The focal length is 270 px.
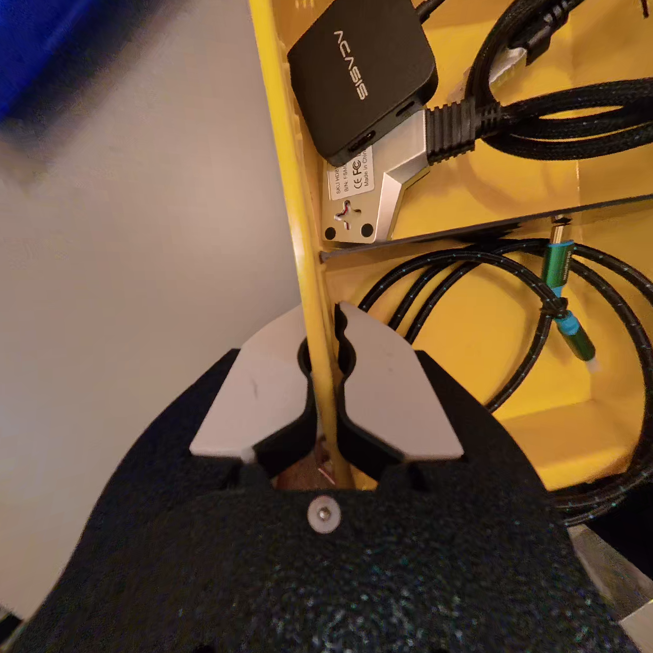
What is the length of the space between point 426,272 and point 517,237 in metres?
0.06

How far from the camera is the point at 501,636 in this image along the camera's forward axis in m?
0.04

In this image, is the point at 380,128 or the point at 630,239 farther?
the point at 630,239

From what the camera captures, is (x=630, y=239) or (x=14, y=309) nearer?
(x=630, y=239)

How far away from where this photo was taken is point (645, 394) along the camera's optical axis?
0.15m

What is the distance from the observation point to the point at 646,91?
3.92 inches

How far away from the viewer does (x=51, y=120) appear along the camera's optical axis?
0.16 metres

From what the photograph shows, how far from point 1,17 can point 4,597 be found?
39.5 centimetres

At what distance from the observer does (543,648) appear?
36mm

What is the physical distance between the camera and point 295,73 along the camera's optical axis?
130 millimetres

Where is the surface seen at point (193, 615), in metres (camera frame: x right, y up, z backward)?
(-0.019, -0.041, -0.038)

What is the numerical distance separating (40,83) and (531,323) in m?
0.34

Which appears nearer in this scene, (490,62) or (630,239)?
(490,62)

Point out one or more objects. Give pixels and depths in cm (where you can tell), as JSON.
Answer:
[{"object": "yellow bin", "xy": [304, 247], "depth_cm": 8.9}, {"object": "black divider", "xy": [494, 226], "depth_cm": 12.9}, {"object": "black box", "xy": [360, 81], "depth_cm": 12.4}, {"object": "silver switch", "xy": [399, 176], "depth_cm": 13.9}, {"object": "thick black braided cable", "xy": [565, 120]}]

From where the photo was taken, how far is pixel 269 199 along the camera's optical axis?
7.21 inches

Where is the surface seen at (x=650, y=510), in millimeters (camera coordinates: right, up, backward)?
(335, -190, -283)

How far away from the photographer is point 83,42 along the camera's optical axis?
0.510ft

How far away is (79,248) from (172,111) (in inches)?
4.15
